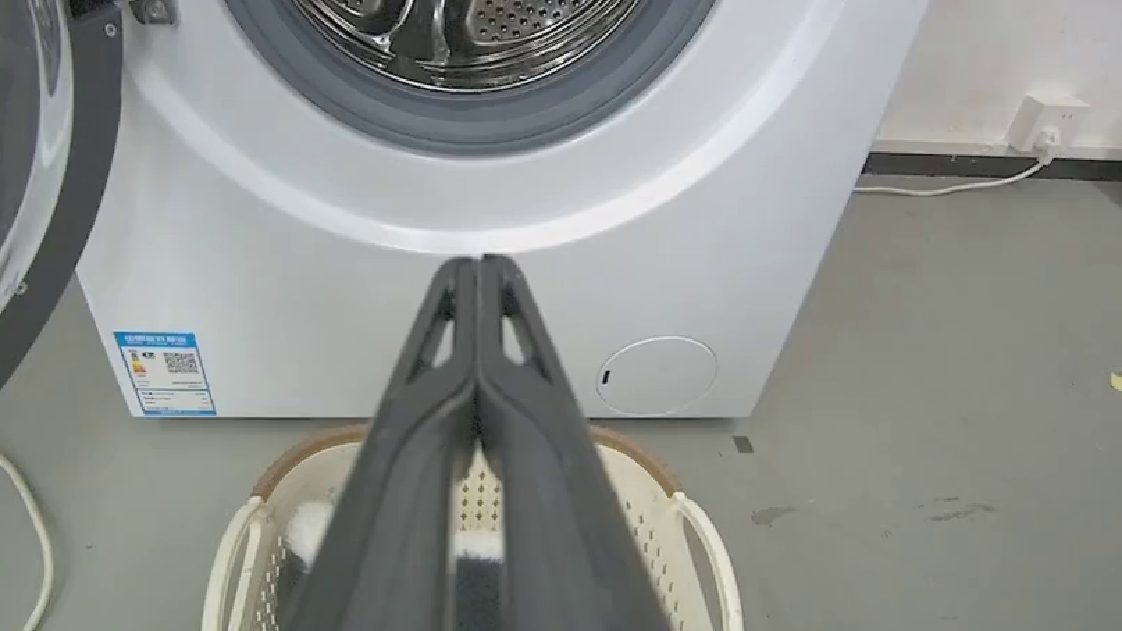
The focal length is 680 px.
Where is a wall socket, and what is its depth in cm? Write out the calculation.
Pixel: (1053, 106)
Opposite edges: (1032, 155), (1062, 88)
Size in pixels = sqrt((1062 - 1032)^2 + (155 - 88)^2) = 73 px
True size ≈ 11.8 cm
Distance from the camera = focal length * true size / size in pixels = 680 * 11.8 / 73 = 109.9 cm
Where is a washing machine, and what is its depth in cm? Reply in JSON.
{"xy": [294, 20], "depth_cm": 45.6}
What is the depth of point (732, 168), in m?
0.502
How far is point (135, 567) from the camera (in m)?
0.554
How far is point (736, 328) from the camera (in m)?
0.606
